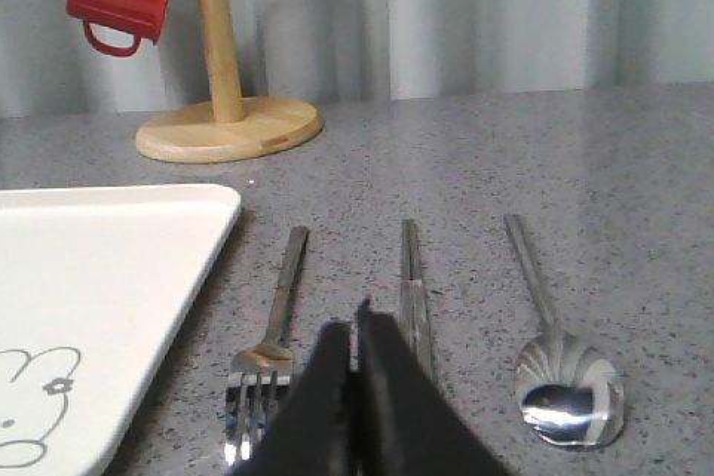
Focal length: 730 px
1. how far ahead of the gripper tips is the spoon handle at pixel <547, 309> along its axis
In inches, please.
7.1 in or so.
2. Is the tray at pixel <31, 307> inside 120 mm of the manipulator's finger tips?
no
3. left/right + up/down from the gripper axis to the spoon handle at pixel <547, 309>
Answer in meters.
You'd move 0.084 m to the right and 0.097 m down.
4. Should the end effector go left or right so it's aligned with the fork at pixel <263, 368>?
Looks like left.
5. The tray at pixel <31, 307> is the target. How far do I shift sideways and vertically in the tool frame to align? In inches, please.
The alignment correction needed for the tray at pixel <31, 307> in the gripper frame is 6.1 in to the left and 4.4 in down.
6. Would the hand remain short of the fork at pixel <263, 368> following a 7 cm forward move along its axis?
yes
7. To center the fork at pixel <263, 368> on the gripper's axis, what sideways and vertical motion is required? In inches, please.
The alignment correction needed for the fork at pixel <263, 368> in the gripper's own frame is 1.3 in to the left and 3.5 in down.
